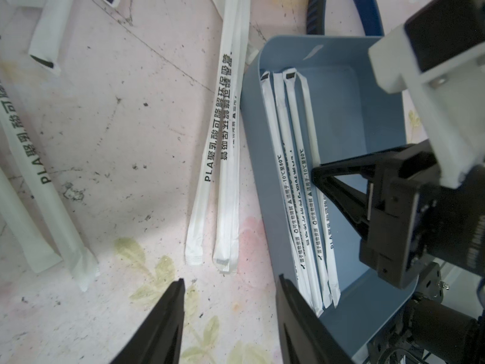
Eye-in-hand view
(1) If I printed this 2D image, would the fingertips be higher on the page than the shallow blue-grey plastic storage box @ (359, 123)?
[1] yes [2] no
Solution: [2]
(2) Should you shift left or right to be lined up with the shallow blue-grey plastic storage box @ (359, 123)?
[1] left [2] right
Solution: [2]
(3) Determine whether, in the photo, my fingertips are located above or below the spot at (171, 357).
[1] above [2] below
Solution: [1]
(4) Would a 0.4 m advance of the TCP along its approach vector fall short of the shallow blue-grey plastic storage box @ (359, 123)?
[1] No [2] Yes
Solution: [1]
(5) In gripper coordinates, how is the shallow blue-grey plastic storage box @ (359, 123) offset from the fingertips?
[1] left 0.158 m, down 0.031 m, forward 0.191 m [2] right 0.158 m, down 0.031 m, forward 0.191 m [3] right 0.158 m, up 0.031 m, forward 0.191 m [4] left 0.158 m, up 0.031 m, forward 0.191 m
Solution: [3]
